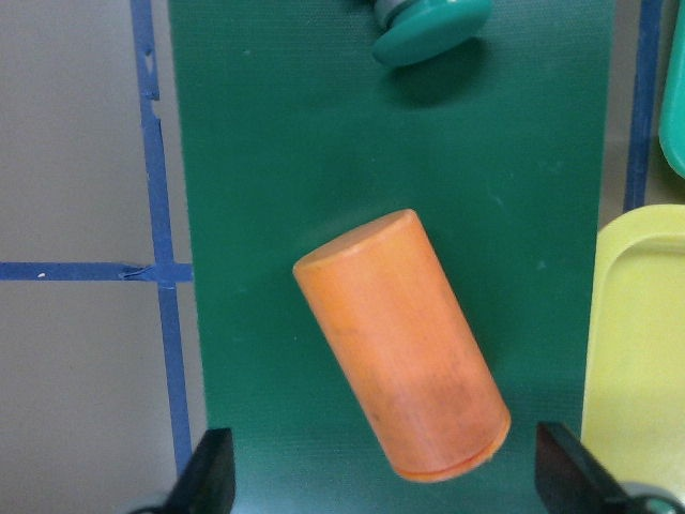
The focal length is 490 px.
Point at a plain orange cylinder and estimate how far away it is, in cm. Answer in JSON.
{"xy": [377, 289], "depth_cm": 14.8}
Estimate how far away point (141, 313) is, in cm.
26.7
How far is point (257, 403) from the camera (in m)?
0.20
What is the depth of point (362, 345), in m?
0.15
